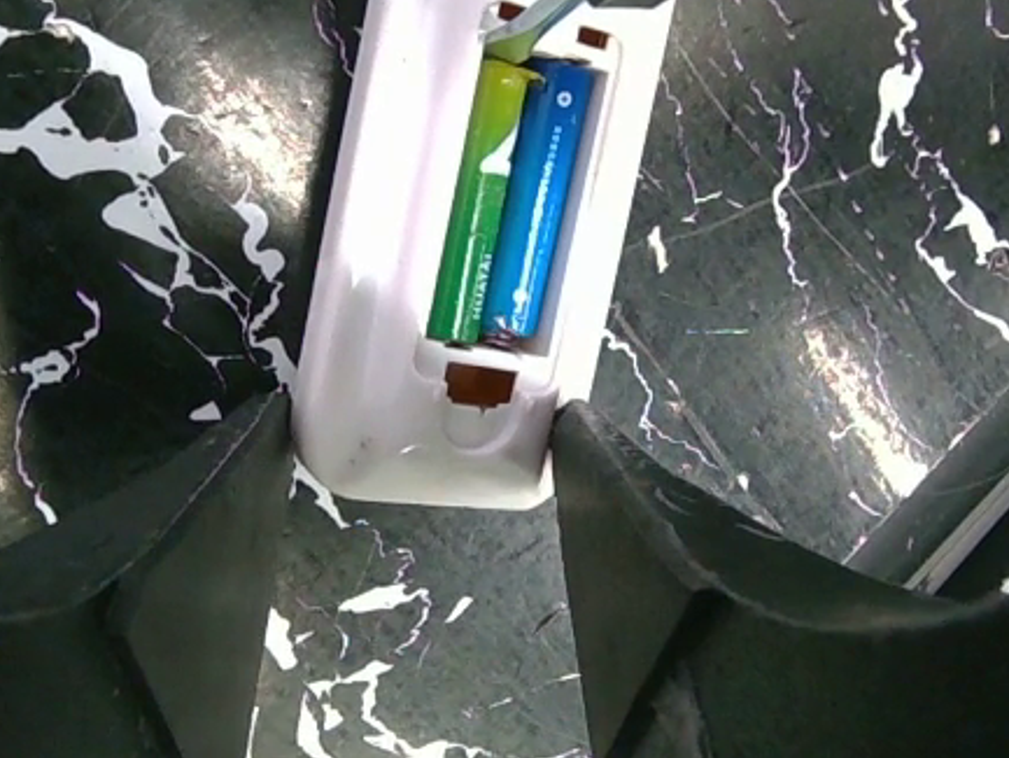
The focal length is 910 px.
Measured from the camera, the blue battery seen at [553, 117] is 13.5 cm away.
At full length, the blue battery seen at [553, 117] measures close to 4.3 cm.
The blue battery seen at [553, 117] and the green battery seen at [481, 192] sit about 1.6 cm from each other.
